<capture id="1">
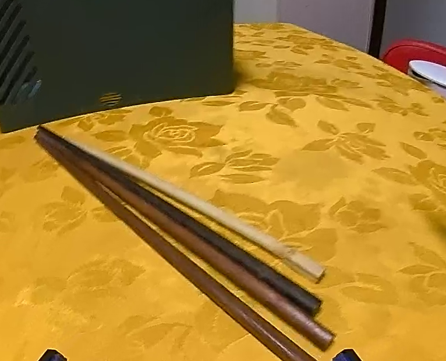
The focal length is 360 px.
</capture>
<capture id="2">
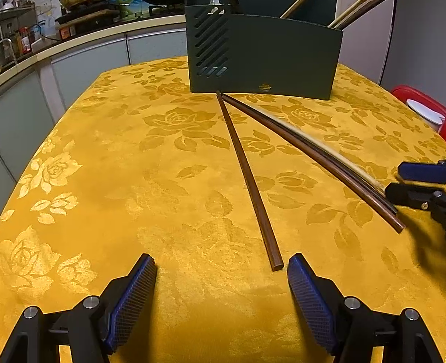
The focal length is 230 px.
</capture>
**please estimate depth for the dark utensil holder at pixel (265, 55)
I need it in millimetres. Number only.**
262

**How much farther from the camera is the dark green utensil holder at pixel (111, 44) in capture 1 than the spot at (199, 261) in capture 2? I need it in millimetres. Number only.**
132

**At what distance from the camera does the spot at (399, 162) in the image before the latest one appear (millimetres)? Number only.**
226

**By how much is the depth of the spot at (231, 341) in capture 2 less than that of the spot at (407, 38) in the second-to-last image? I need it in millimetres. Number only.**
1782

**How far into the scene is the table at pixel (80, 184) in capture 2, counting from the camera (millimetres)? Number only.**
169

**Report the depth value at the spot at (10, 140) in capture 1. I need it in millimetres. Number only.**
258

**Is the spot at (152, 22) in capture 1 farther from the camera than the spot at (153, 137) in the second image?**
yes

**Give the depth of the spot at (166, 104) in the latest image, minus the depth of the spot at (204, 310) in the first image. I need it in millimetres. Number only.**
145

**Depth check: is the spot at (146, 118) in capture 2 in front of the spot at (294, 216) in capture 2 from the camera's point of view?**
no

